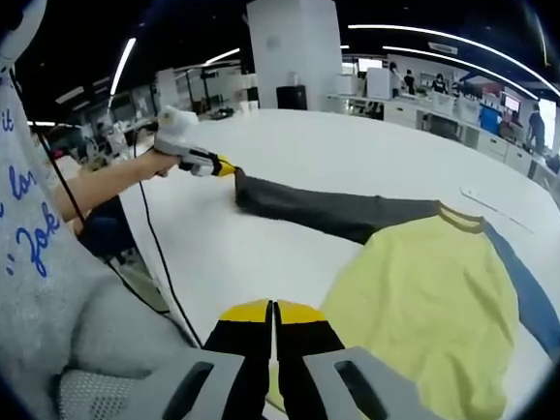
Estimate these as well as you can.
the spot at column 356, row 253 camera range (cm) ... 28.0
est. distance the spot at column 356, row 253 to the spot at column 130, row 126 (cm) ... 577.3
the spot at column 203, row 82 distance from viewpoint (cm) ... 458.4
